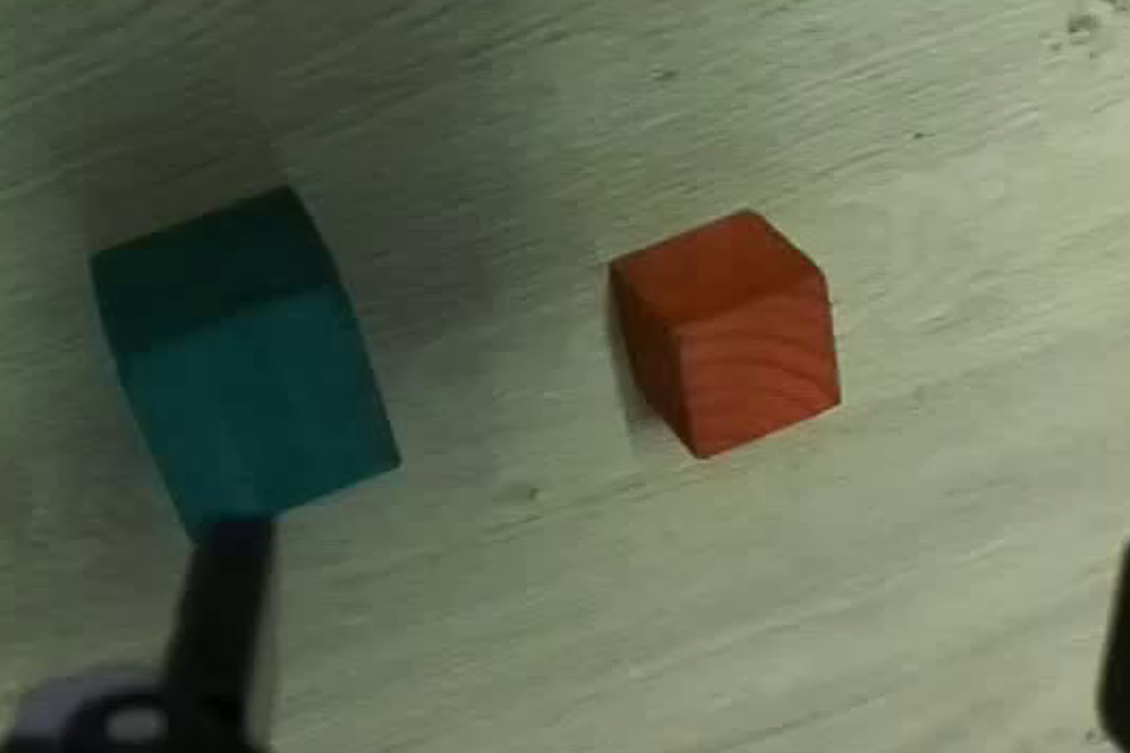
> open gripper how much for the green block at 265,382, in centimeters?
4.9cm
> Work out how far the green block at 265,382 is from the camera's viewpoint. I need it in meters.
0.317m
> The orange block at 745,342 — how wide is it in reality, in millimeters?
52mm
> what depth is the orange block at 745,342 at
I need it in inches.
14.3in
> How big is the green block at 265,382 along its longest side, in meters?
0.068m
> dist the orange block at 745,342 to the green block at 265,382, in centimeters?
11.8cm
